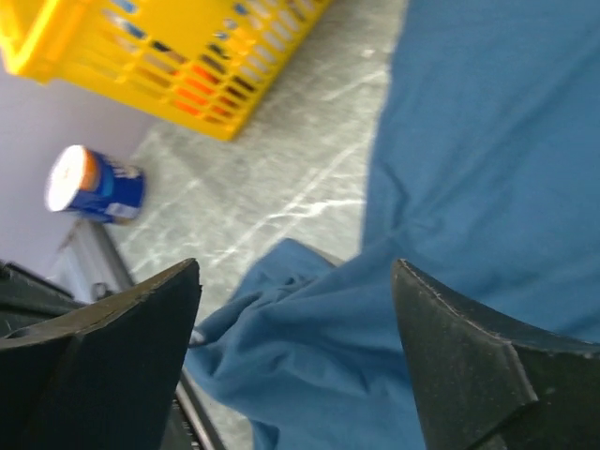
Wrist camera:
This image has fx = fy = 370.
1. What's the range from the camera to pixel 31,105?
The camera is 550 mm from pixel 31,105.
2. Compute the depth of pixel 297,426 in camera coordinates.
Looks like 340 mm.
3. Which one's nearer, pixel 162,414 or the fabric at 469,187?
It's pixel 162,414.
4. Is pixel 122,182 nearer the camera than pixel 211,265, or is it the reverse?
The nearer one is pixel 211,265.
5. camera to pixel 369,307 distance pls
That's 328 mm.
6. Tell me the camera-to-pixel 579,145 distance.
The camera is 274 mm from pixel 579,145.
